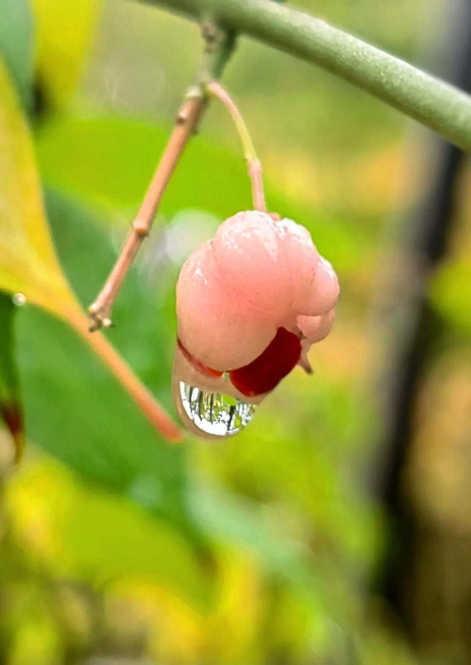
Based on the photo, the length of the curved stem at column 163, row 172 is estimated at 2 centimetres.
